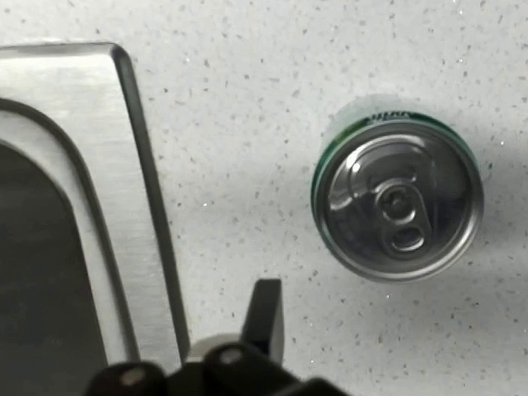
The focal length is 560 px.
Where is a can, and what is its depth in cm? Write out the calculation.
Position in the image: (398, 191)
Endpoints: (316, 168), (481, 220)
Size in pixels = sqrt((481 - 316)**2 + (220 - 168)**2) = 173 px
Actual size ~ 8.0 cm
Depth = focal length * actual size / size in pixels = 560 * 8.0 / 173 = 25.9 cm
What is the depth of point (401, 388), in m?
0.327
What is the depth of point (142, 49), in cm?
26.8
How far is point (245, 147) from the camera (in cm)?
28.3
